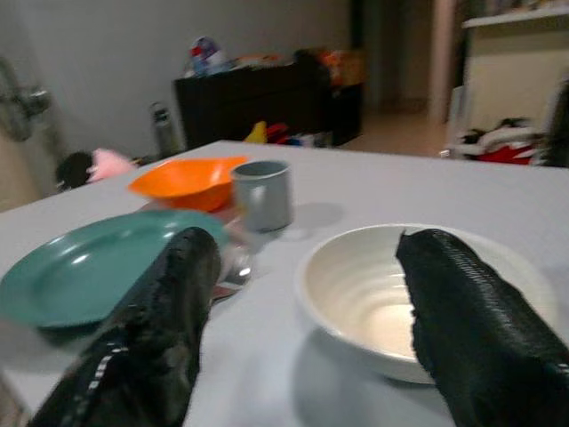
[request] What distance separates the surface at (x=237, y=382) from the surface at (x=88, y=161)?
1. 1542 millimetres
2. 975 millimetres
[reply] 2
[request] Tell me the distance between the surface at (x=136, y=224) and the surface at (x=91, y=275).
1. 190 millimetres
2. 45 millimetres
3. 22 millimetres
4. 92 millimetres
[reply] 4
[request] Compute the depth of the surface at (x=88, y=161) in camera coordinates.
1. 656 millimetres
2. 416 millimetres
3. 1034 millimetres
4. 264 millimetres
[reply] 3
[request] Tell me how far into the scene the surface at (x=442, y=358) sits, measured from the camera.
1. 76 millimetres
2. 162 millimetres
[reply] 1
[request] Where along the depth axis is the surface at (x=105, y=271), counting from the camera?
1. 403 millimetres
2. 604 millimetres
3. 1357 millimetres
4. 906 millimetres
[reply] 1
